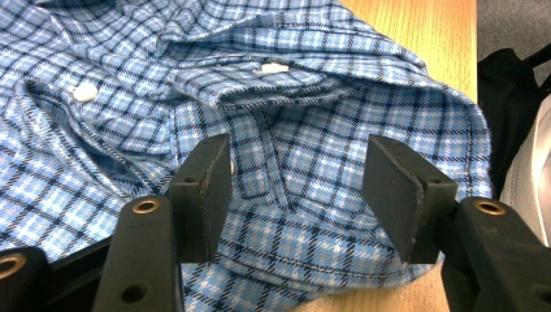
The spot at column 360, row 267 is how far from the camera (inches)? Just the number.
3.6

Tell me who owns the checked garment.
Can't tell from the photo.

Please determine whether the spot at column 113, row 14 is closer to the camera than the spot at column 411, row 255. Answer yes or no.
No

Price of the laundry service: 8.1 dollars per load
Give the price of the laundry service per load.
The laundry service costs 8.1 dollars per load.

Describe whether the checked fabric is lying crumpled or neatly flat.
It is crumpled.

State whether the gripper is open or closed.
It is open.

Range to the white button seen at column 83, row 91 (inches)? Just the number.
5.3

